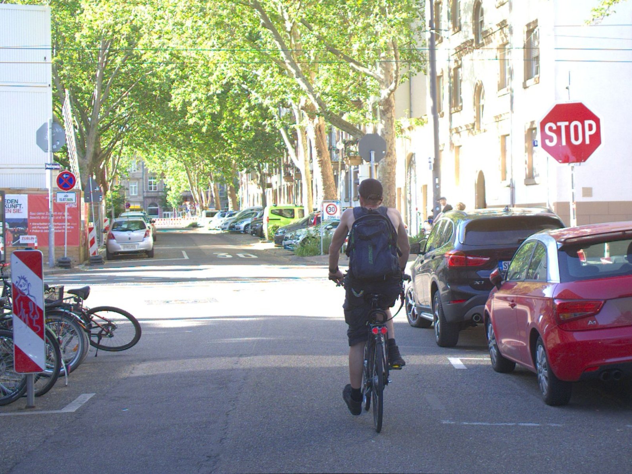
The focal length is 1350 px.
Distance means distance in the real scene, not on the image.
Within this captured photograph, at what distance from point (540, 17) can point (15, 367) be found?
115 feet

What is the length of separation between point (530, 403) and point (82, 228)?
35.5 meters

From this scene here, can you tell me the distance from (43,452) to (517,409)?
3.94 metres

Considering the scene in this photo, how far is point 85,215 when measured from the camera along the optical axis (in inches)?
1787

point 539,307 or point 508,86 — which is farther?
point 508,86

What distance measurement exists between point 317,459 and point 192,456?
31.5 inches

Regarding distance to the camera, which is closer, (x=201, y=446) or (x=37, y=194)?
(x=201, y=446)

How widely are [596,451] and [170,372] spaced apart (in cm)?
566

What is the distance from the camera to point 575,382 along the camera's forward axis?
10.7m

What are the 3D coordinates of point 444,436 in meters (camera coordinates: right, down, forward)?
(0.90, 1.38, 9.44)

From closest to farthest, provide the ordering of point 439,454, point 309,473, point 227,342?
point 309,473 → point 439,454 → point 227,342

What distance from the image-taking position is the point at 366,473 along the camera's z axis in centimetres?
808

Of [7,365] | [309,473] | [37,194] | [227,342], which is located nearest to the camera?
[309,473]

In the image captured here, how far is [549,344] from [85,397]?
4037 mm

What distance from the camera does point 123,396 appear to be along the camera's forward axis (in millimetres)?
11732

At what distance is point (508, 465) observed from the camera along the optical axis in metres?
8.41

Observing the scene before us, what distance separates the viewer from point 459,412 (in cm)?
1066

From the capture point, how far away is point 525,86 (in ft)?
150

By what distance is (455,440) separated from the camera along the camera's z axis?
30.5ft

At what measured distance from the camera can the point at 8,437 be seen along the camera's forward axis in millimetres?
10052

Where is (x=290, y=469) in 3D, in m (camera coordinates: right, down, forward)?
(-0.15, 1.39, 8.14)

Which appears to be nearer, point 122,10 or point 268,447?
point 268,447

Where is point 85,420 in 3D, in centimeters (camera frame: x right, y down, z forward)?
(-182, 144, 1069)
